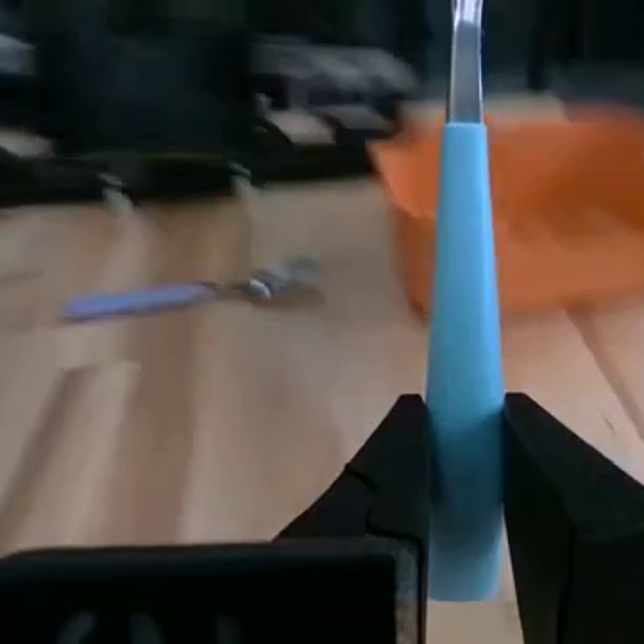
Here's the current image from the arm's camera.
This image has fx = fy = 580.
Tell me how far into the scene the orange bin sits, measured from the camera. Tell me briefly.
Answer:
Approximately 44.4 cm.
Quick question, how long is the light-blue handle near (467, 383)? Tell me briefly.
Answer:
Best guess, 8.5 cm.
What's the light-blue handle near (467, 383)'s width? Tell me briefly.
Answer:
Something like 1.2 cm.
